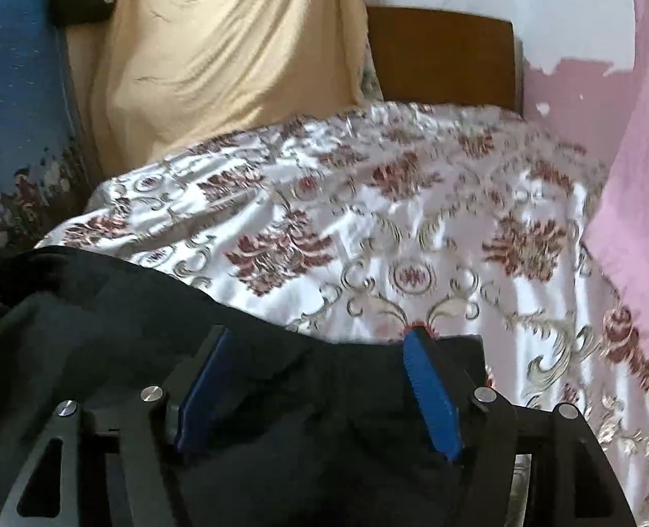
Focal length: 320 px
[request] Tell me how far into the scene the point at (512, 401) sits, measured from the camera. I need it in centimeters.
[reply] 25.1 cm
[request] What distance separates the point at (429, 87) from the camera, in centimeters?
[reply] 121.0 cm
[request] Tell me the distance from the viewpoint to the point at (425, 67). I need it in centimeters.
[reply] 116.7 cm
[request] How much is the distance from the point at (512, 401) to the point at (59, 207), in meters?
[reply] 1.353 m
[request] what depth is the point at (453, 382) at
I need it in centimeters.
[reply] 8.1 cm
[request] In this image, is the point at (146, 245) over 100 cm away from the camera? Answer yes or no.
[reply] No
